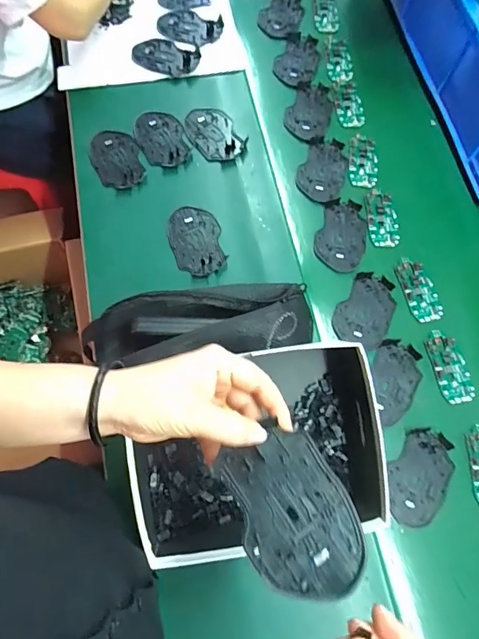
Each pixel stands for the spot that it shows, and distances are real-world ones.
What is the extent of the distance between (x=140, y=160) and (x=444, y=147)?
0.506 m

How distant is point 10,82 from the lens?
2.562 feet

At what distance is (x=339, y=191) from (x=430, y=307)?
0.220 m

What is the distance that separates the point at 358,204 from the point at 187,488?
46.9 cm

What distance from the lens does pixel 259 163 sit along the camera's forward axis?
2.159ft

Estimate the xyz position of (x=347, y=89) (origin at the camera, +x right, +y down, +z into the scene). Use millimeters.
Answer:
(182, -389, 717)

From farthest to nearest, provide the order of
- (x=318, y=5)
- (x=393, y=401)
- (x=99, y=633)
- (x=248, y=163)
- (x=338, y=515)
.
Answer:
(x=318, y=5) → (x=248, y=163) → (x=393, y=401) → (x=338, y=515) → (x=99, y=633)

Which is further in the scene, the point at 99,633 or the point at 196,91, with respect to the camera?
the point at 196,91

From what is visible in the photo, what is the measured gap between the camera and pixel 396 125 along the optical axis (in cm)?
72.3

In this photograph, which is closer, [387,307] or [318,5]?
[387,307]

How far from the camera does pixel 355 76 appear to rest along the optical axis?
723 millimetres

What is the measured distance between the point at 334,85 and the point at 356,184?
196mm

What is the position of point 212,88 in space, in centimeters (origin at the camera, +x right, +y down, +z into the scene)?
(-4.5, -38.7, 70.9)

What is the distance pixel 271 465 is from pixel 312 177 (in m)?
0.494

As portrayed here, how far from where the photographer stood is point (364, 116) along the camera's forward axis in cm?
71.3

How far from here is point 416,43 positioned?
67.0 centimetres

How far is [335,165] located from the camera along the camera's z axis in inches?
26.51

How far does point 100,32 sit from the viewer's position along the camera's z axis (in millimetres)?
747

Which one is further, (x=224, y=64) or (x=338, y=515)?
(x=224, y=64)

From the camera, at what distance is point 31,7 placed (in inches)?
23.82

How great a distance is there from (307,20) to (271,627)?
931mm

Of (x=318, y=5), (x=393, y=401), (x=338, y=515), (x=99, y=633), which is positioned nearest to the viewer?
(x=99, y=633)

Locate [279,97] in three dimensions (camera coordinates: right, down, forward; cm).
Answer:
(6.7, -37.4, 71.5)
